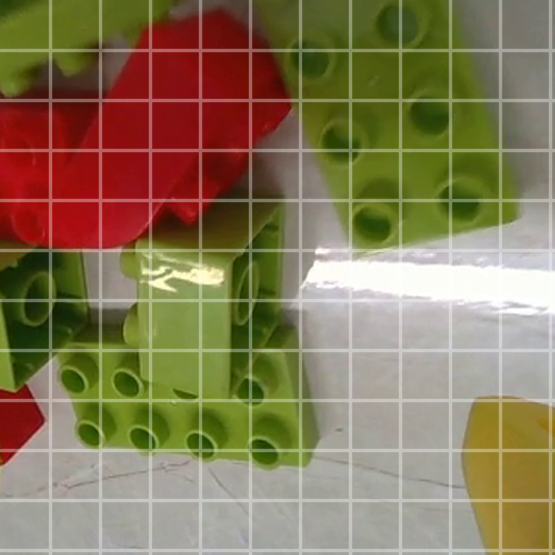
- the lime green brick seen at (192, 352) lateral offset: 0.006 m to the left
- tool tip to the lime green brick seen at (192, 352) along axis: 0.032 m
